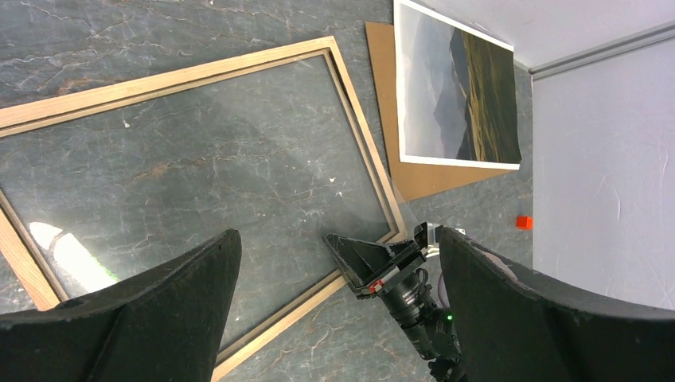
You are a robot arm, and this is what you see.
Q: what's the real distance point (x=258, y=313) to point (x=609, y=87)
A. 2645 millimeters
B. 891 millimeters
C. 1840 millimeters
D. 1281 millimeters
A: B. 891 millimeters
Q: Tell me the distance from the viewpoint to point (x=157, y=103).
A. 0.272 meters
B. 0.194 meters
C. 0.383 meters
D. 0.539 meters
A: C. 0.383 meters
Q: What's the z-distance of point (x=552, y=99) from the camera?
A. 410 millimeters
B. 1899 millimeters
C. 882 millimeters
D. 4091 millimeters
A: C. 882 millimeters
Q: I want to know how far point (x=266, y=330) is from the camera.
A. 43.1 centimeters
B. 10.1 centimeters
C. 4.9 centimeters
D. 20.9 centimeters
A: A. 43.1 centimeters
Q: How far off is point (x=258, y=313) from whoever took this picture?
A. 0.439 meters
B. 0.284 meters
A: A. 0.439 meters
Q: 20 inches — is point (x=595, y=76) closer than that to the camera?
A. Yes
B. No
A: B. No
